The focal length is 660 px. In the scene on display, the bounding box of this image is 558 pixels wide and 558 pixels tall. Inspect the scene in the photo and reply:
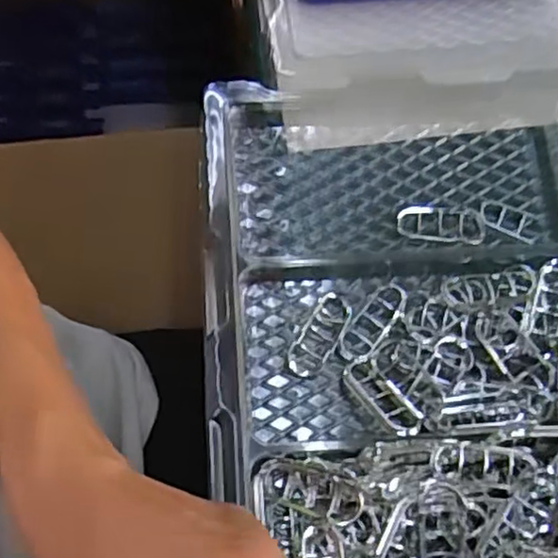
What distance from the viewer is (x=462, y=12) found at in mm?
481

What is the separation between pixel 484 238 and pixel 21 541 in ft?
1.016

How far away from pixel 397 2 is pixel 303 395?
0.936 feet

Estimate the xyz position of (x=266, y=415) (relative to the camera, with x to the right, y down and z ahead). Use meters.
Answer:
(-0.008, 0.077, 0.364)

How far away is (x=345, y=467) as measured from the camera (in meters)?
0.338

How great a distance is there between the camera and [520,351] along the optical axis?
0.379 metres

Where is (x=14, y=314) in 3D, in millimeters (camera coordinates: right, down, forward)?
(-136, 19, 330)

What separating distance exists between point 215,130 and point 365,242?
0.367 feet

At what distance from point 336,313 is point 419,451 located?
92mm

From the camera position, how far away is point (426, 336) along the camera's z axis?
38.1 cm

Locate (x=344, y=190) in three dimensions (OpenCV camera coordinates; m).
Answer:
(0.040, -0.053, 0.420)

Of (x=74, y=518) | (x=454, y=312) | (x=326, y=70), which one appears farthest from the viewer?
(x=326, y=70)

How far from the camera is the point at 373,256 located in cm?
40.0

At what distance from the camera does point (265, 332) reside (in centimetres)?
38.2

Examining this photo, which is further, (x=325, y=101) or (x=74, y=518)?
(x=325, y=101)

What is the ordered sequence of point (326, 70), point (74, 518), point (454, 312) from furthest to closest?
point (326, 70) > point (454, 312) > point (74, 518)

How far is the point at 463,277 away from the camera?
393mm

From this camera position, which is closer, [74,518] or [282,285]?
[74,518]

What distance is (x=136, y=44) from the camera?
89.9 cm

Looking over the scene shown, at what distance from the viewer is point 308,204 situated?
0.415 metres

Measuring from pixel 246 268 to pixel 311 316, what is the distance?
0.048 m
